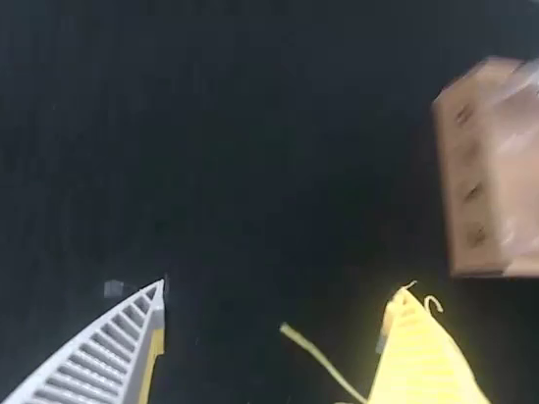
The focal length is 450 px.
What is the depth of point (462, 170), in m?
0.355
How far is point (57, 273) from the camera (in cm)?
29.9
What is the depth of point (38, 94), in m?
0.324
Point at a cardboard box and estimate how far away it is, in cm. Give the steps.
Pixel: (494, 166)
Edges: (490, 59), (490, 275)
Span in the image = 275 − 59 = 216 px
True span ≈ 17.3 cm
Depth = focal length × true span ÷ span in the image = 450 × 17.3 ÷ 216 = 36.0 cm
